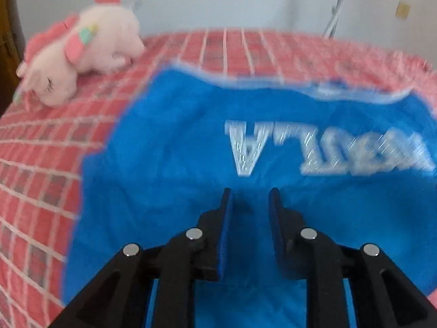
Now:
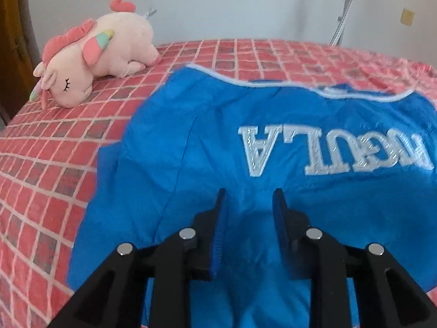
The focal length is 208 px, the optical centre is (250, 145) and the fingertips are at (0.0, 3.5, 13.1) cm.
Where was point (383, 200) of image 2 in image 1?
[381, 205]
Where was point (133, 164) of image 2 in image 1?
[120, 169]
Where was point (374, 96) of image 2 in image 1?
[369, 93]
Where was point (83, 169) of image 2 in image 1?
[69, 177]
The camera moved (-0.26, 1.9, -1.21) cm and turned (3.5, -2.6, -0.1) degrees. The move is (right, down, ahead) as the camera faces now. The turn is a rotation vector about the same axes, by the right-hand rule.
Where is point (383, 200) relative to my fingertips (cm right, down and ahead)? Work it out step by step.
In image 1: (381, 205)
Lens distortion: too large to triangulate
Depth by eye ~ 13.8 cm
Right of the camera ~ 10.6 cm
Down from the camera ~ 4.4 cm
From the fingertips = (right, down, depth) - fingertips = (10.6, 4.4, 13.8) - (0.0, 3.5, 13.1) = (10.6, 0.9, 0.7) cm
Would the fingertips close on that exact spot? no
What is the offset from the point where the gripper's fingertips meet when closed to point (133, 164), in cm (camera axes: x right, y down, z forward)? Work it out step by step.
In image 1: (120, 169)
Lens distortion: too large to triangulate
Depth by eye ~ 14.8 cm
Right of the camera ~ -9.5 cm
Down from the camera ~ 1.5 cm
From the fingertips = (right, down, depth) - fingertips = (-9.5, 1.5, 14.8) - (0.0, 3.5, 13.1) = (-9.5, -2.0, 1.7) cm
Would the fingertips close on that exact spot? no
